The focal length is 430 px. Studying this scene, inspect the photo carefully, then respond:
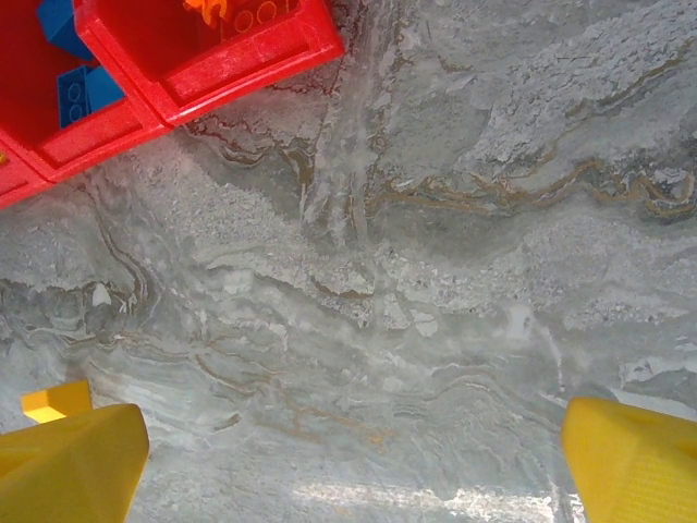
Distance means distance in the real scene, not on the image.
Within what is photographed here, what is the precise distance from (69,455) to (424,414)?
183 millimetres

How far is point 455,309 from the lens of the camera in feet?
0.719

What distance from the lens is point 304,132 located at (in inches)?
10.21

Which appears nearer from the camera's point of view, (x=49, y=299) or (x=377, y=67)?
(x=377, y=67)

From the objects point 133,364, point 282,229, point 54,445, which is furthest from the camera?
point 133,364

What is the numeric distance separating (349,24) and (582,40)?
4.97 inches

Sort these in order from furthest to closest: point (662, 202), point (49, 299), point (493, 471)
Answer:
point (49, 299) > point (493, 471) > point (662, 202)

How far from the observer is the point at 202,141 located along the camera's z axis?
0.292 m

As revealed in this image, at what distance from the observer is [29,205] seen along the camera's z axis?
37.1 centimetres

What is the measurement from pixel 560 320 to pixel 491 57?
136 millimetres

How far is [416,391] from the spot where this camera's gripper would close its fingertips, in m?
0.141

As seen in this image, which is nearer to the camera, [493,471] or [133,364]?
[493,471]

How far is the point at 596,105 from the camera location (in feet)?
0.642

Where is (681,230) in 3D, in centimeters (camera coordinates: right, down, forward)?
(14.3, -1.4, 18.1)

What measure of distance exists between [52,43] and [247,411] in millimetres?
300

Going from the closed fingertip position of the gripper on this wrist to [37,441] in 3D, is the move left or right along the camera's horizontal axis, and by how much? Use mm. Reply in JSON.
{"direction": "left", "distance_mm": 55}

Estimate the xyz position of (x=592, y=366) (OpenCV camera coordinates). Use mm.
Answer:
(111, 48, 193)

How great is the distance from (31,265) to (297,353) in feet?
0.906

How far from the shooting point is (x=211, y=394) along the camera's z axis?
282 mm

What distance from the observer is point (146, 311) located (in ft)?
1.015

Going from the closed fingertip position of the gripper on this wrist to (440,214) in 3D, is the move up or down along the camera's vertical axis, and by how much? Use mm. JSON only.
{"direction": "up", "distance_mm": 61}

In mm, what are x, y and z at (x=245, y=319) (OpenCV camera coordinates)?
(-67, 37, 273)

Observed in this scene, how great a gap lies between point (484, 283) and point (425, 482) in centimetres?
10.9

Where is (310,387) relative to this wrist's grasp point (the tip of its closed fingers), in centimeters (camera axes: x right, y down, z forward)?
(-2.4, 3.9, 15.9)

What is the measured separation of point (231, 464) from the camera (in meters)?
0.274

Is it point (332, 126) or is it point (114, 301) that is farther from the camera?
point (114, 301)

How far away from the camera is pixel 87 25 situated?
223 millimetres
